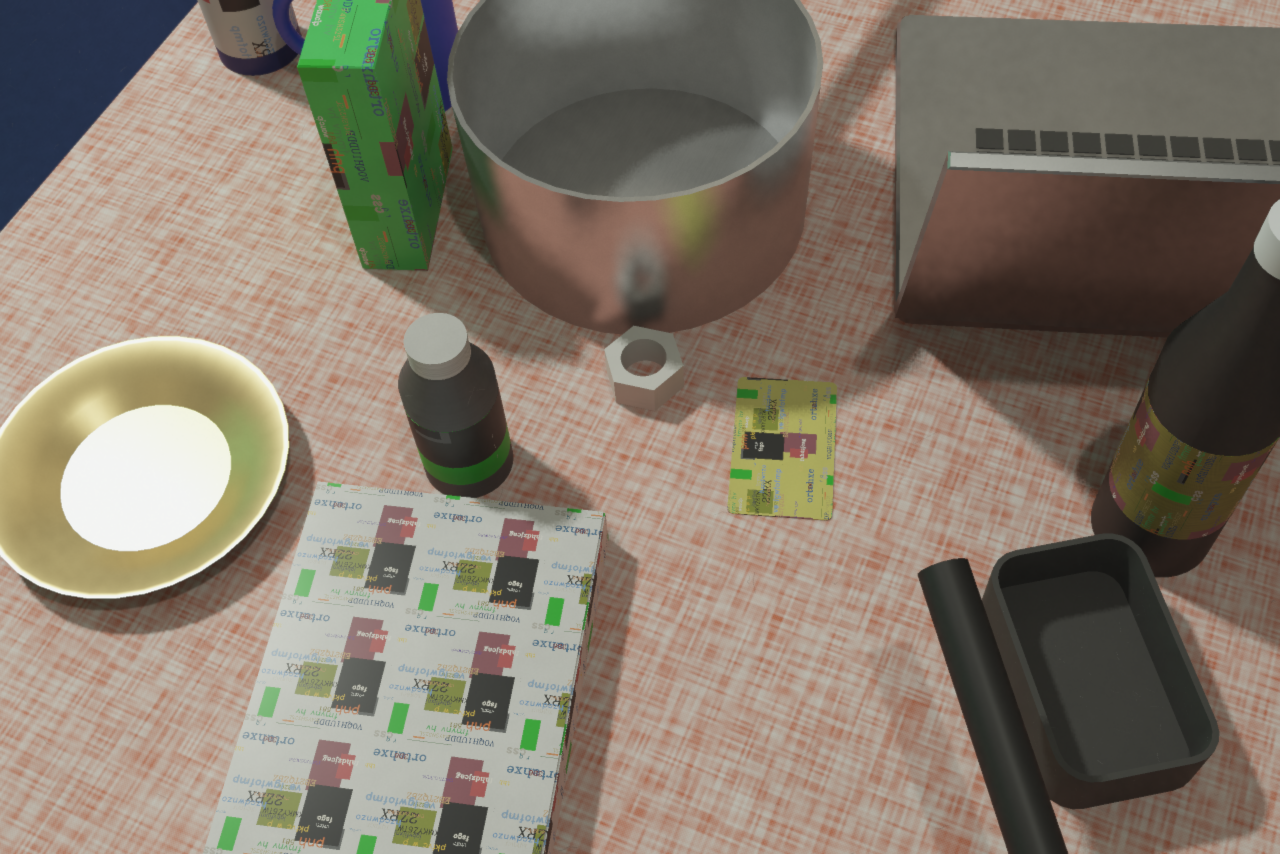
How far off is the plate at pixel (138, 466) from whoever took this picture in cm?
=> Approximately 76.8 centimeters
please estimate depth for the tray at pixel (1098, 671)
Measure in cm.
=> Approximately 68.2 centimeters
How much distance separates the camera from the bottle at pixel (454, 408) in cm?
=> Approximately 68.6 centimeters
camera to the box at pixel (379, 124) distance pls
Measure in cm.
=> Approximately 73.7 centimeters
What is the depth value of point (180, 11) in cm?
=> Approximately 206.6 centimeters
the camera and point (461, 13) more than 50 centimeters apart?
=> Yes
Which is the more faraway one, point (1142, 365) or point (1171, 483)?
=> Point (1142, 365)
